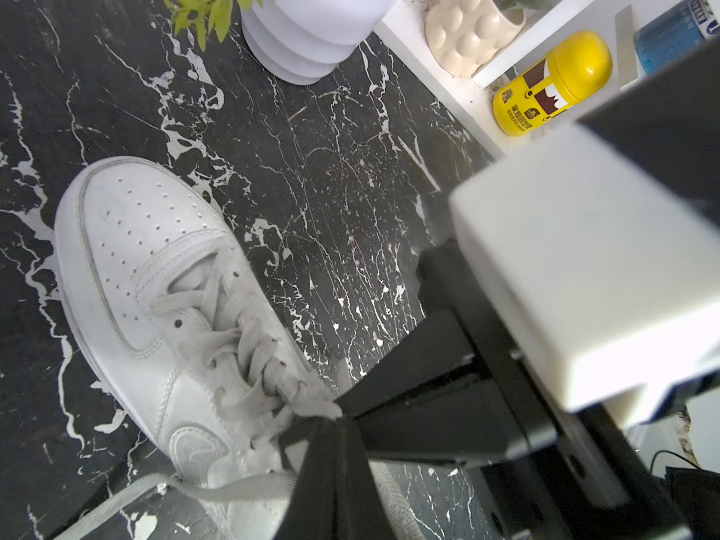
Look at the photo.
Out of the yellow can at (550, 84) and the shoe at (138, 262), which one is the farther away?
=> The yellow can.
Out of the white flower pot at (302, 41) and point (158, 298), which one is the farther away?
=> The white flower pot at (302, 41).
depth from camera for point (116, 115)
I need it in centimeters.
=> Roughly 19.8 centimeters.
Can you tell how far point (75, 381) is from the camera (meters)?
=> Roughly 0.163 meters.
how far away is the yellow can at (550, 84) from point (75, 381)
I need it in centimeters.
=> Roughly 54.0 centimeters.
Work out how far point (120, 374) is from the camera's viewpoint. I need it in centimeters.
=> Roughly 14.6 centimeters.
